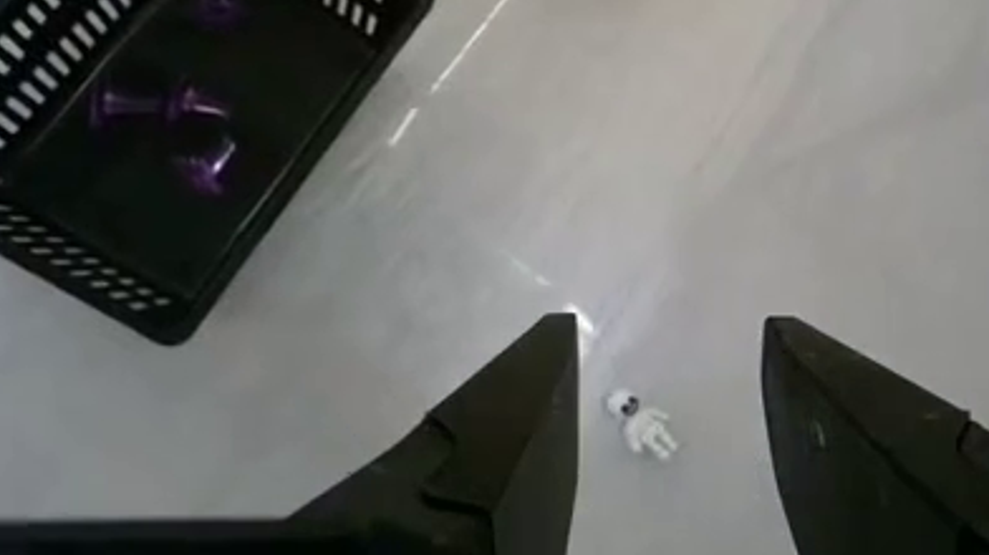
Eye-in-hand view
In the photo, the black basket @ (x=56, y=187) is found to the left of the gripper.
Looking down the gripper's axis, the fingertips are behind the black basket by 7.3 in.
